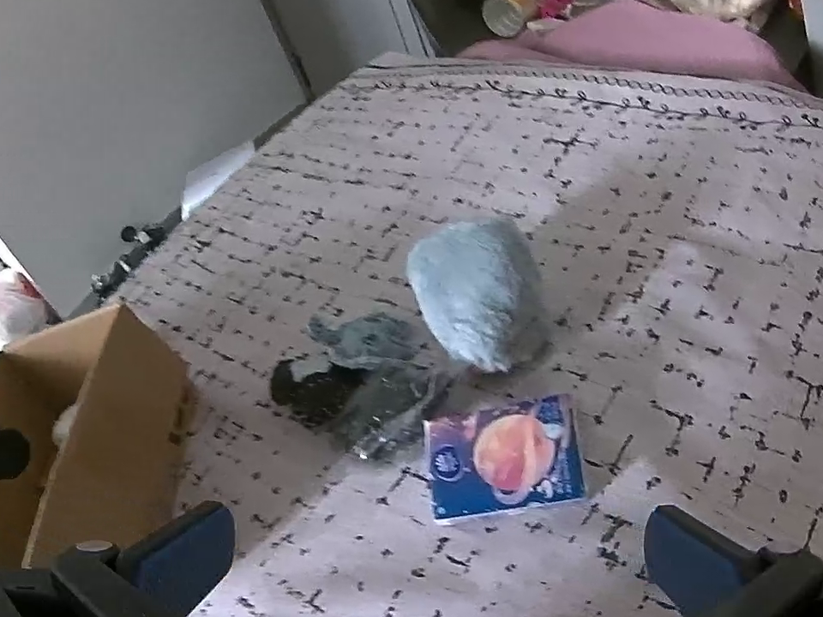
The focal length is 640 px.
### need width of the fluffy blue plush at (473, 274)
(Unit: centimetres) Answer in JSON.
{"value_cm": 6.6}

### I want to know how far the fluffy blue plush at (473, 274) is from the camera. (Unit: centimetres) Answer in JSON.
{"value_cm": 33.3}

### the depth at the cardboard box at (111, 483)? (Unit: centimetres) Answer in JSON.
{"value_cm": 33.6}

